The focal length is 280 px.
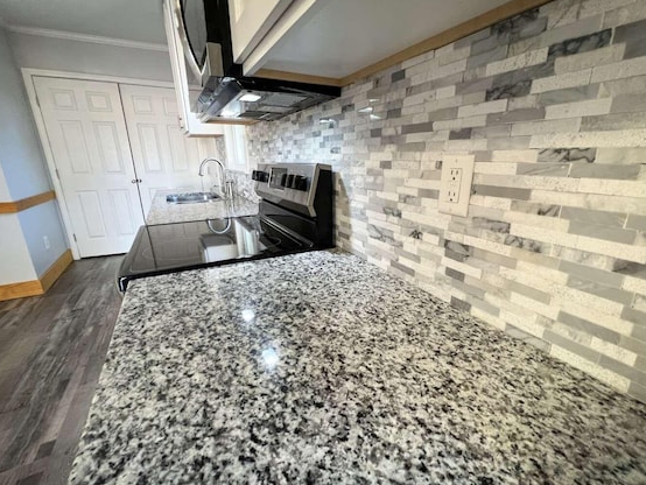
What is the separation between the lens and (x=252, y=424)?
1.20 ft

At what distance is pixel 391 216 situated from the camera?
0.82m

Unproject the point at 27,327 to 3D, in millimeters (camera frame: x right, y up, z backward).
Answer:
(-2067, -602, -2108)

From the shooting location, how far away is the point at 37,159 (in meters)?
3.01

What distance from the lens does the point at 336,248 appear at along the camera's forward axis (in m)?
1.11

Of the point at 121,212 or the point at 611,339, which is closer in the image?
the point at 611,339

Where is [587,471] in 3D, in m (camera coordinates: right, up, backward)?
(0.29, -0.25, -0.29)

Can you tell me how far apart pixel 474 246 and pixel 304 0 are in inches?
20.8

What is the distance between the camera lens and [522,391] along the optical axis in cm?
40

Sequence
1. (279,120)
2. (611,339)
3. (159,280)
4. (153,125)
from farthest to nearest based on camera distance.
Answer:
1. (153,125)
2. (279,120)
3. (159,280)
4. (611,339)

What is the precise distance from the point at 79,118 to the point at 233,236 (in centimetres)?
315

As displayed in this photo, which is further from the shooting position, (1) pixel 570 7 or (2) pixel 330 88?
(2) pixel 330 88

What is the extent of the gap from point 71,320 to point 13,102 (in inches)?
81.3

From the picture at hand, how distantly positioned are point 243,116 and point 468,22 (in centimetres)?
117

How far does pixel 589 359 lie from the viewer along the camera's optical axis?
1.39 feet

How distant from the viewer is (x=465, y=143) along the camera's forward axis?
22.9 inches

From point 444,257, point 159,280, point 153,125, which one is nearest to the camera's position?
point 444,257

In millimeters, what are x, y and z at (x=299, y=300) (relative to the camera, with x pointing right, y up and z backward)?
(-55, -144, -701)

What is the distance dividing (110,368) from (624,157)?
0.83m

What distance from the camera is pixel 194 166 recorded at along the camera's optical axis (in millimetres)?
3729

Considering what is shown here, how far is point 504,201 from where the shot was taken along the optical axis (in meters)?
0.52

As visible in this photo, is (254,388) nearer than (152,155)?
Yes

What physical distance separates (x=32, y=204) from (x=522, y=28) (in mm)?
3650
